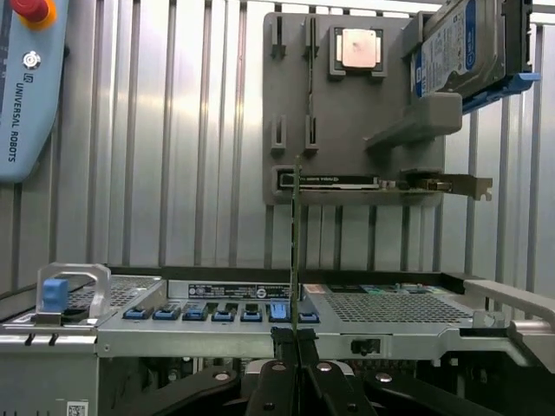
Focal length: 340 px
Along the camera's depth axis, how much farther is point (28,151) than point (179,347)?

It's 12.4 centimeters deeper.

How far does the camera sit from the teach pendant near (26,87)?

It's about 33.9 centimeters away.

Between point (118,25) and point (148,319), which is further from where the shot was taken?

The more distant is point (118,25).

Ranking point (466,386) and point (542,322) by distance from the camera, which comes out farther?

Farther: point (466,386)

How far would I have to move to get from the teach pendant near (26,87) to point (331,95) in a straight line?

Approximately 31.7 centimeters.

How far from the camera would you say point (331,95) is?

Point (331,95) sits about 38.5 centimeters away.

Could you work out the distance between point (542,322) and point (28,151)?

47.4 centimeters or so.

